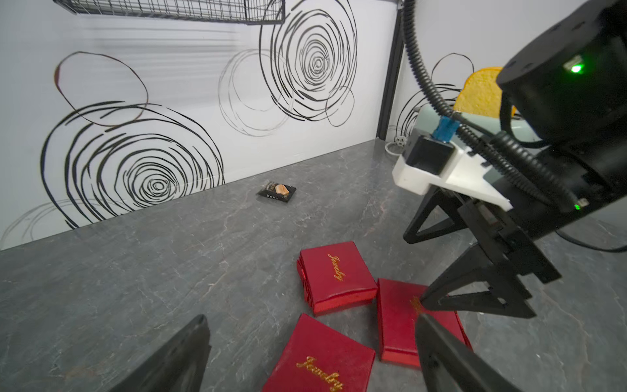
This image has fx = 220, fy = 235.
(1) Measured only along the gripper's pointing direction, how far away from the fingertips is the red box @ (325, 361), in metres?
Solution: That'd be 0.061 metres.
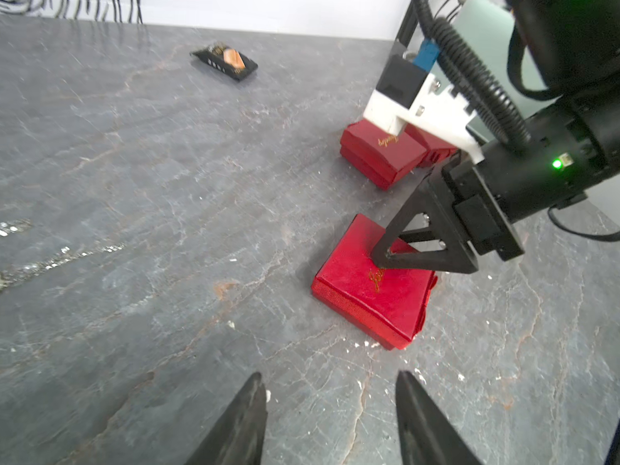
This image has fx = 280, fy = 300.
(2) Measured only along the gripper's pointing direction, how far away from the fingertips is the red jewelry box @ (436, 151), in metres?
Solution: That'd be 0.326 metres.
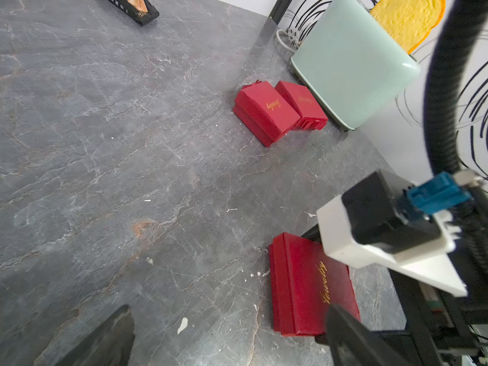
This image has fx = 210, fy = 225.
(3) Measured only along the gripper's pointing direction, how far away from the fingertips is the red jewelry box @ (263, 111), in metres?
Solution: That'd be 0.257 metres.
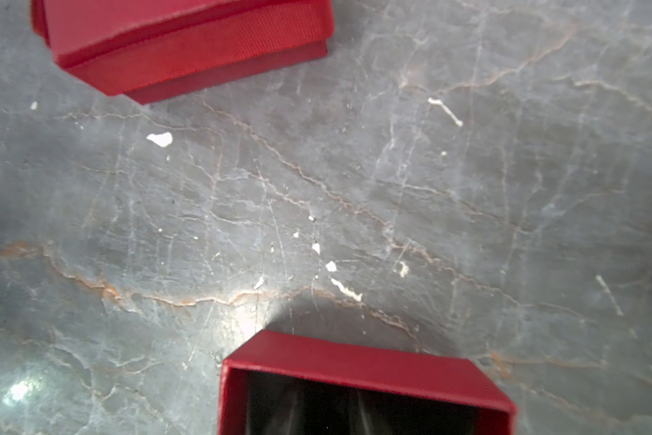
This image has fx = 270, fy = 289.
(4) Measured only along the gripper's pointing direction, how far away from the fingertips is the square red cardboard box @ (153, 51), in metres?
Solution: That'd be 0.037 metres.
